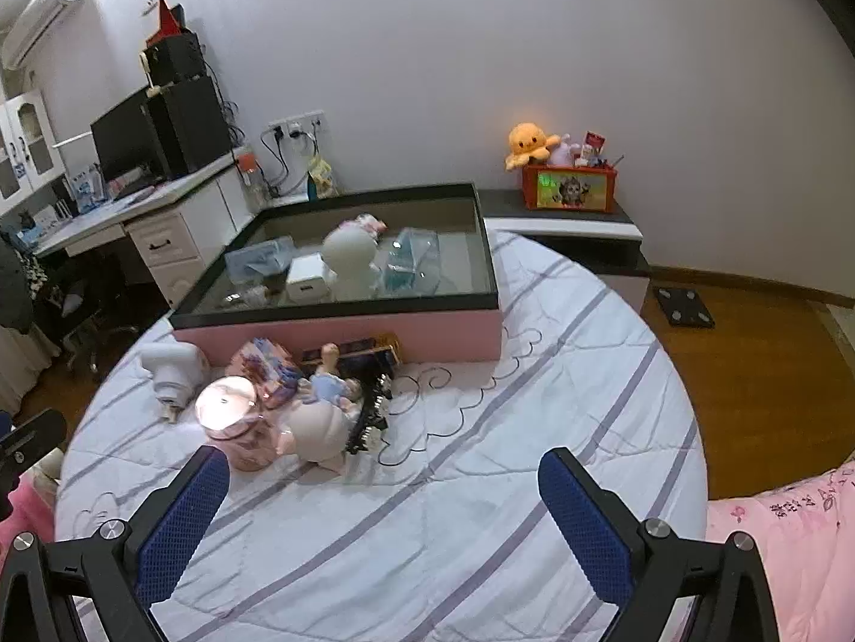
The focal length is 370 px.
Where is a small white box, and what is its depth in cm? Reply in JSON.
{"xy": [306, 284], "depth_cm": 35.9}
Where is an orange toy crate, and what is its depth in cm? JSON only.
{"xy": [546, 187], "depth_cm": 107.1}
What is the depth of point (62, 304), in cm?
133.3
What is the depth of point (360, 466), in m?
0.225
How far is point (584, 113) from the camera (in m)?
1.017
